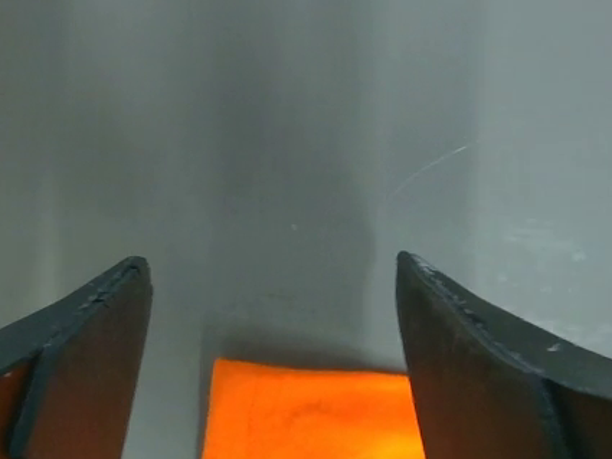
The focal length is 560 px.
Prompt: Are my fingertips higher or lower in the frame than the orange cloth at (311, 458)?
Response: Higher.

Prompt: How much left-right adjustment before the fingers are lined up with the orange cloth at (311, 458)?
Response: Right by 0.013 m.

